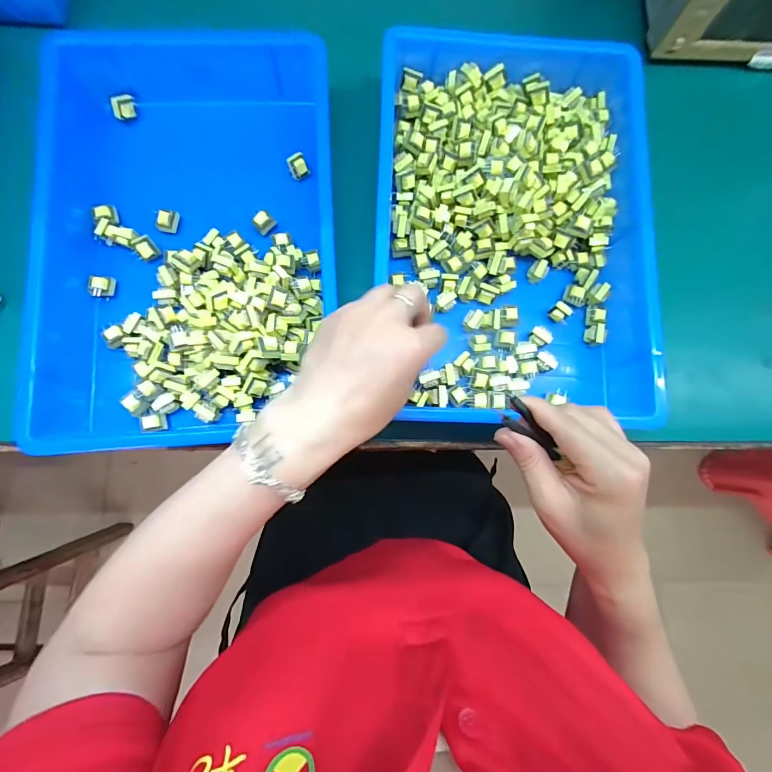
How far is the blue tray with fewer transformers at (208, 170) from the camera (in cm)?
36.2
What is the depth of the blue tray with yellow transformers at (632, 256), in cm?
37.0
